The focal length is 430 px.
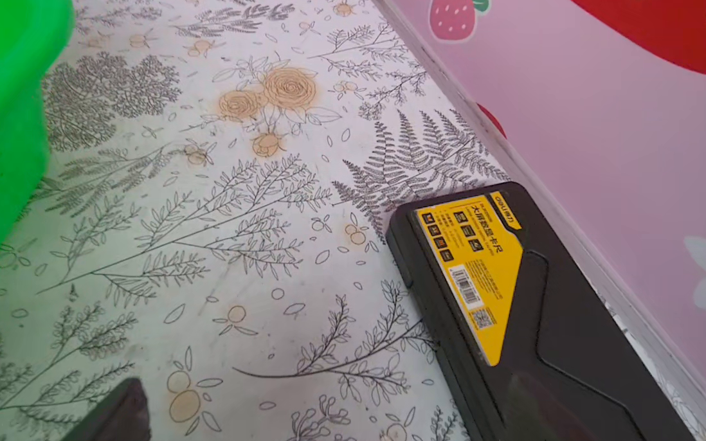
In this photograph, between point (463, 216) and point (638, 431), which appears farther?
point (463, 216)

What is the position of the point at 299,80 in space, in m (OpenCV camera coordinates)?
(-0.041, -0.101, 0.317)

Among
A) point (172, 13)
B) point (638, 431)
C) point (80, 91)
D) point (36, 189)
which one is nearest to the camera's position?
point (638, 431)

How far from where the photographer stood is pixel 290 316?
224 mm

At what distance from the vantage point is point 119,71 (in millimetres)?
285

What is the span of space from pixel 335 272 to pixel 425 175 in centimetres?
9.3

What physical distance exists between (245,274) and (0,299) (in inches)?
4.42

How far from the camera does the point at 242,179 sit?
0.856 feet

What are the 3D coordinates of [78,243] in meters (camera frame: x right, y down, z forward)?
(-0.143, 0.011, 0.219)

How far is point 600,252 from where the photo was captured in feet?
1.071

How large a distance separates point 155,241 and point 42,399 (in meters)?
0.078

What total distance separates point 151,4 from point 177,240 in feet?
0.707

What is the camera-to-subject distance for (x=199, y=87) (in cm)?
29.3

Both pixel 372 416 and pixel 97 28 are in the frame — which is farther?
pixel 97 28

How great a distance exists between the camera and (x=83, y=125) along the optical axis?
0.840ft

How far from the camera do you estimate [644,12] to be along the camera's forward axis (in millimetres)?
251

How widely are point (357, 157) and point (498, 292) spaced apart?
4.62 inches

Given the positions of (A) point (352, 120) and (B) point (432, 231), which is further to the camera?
(A) point (352, 120)

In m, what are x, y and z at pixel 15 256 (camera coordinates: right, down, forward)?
(-0.168, 0.016, 0.209)

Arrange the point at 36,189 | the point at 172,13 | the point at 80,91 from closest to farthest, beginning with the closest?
the point at 36,189, the point at 80,91, the point at 172,13

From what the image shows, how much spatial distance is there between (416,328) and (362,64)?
0.200 metres

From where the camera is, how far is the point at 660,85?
259mm

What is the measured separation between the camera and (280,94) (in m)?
0.305
